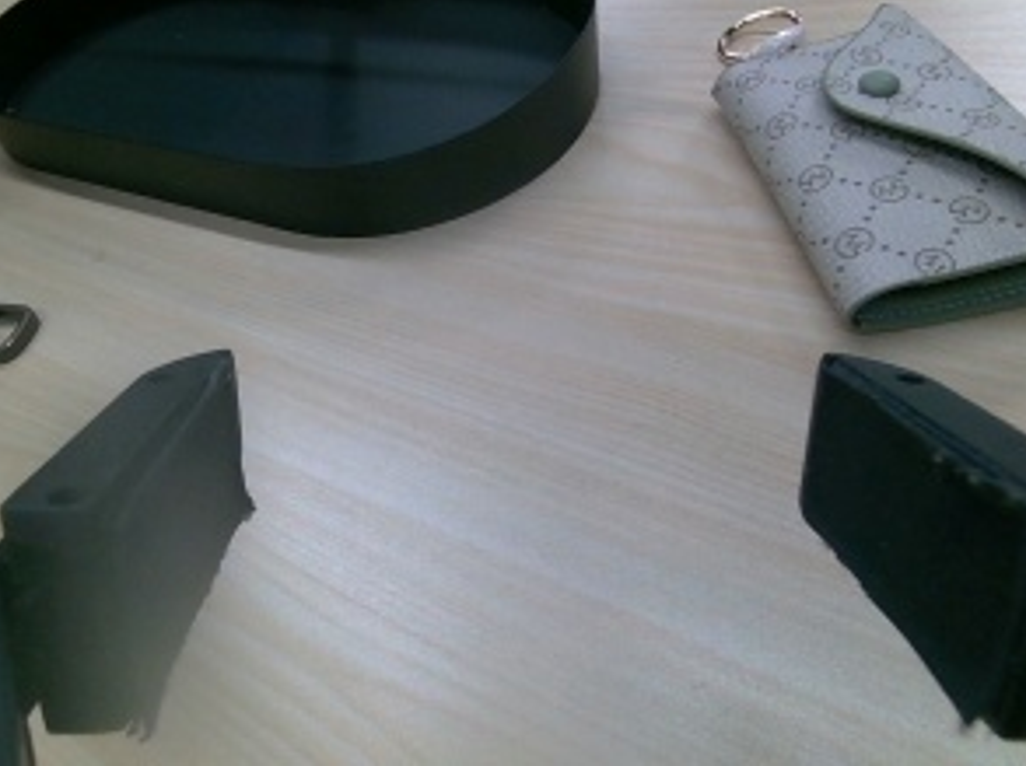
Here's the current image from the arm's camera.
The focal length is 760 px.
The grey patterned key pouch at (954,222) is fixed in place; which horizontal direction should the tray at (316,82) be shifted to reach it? Right.
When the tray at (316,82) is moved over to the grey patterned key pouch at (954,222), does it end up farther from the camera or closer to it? Closer.
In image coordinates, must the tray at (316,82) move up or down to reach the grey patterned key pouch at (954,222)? Down.
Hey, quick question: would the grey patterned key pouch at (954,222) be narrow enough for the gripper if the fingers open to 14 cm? Yes.
